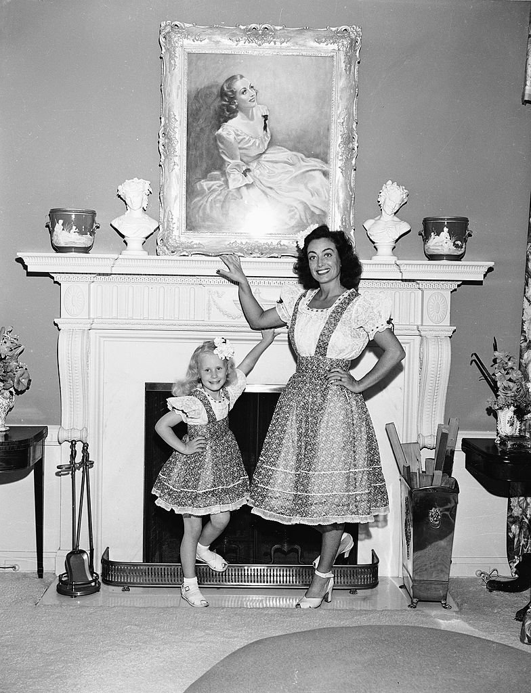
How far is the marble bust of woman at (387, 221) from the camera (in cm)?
361.1
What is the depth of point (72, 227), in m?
3.473
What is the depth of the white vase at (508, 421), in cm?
352.0
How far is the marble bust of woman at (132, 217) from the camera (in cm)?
357.2
